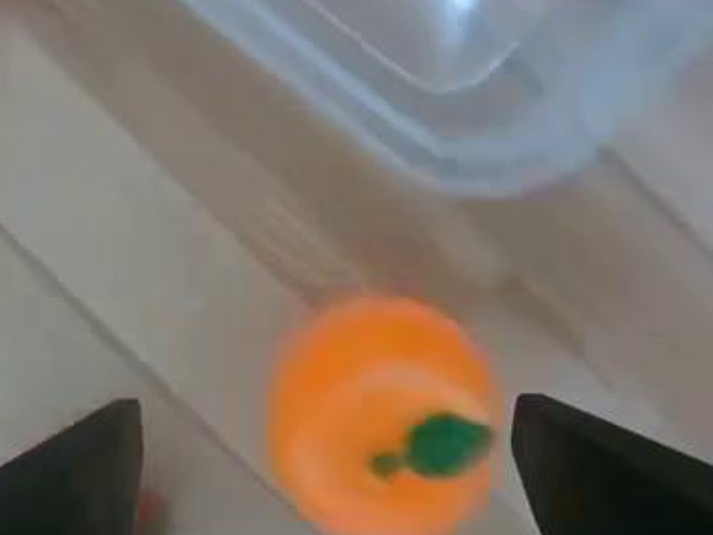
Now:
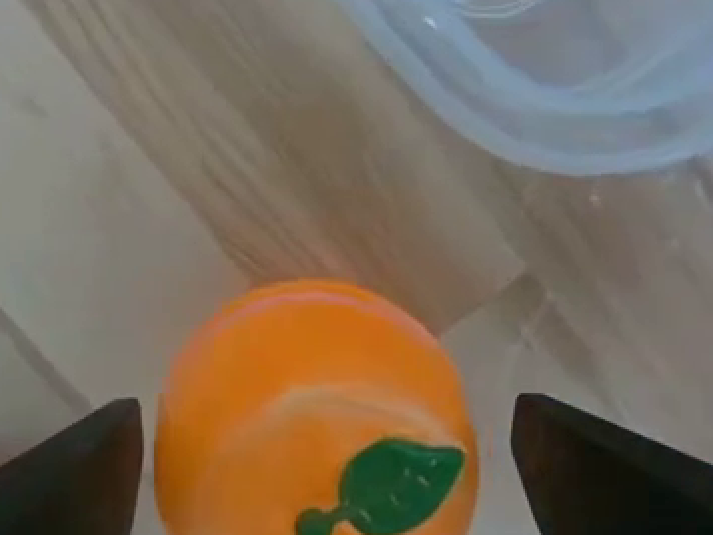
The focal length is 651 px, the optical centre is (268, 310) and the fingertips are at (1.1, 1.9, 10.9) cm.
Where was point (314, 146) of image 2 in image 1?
[338, 199]
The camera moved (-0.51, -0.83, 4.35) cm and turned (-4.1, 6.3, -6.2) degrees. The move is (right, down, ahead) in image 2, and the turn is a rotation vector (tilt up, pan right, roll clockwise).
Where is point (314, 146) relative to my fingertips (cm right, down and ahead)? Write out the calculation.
Match in image 1: (338, 199)
Lens distortion: small
With the camera's turn undone = (338, 199) rotated by (4.1, -6.3, 6.2) degrees = (281, 156)
Shift in x = 281 - 314 = -33 px
Pixels from centre = 281 - 268 = 13 px
Depth = (focal length * move right - pixels from centre * move ahead) / shift = (651 * (-0.51) - 13 * 4.35) / (-33) = (-332.01 - 56.55) / (-33) = -388.56 / (-33) = 11.8 cm
Right of the camera = (x - centre x) * depth / focal length = (314 - 268) * 11.8 / 651 = 0.8 cm
Down from the camera = (y - centre y) * depth / focal length = (146 - 310) * 11.8 / 651 = -3.0 cm
Offset = (right, down, depth) - fingertips = (0.8, -3.0, 11.8) - (1.1, 1.9, 10.9) = (-0.3, -4.9, 0.9) cm
Would the fingertips close on that exact spot? no
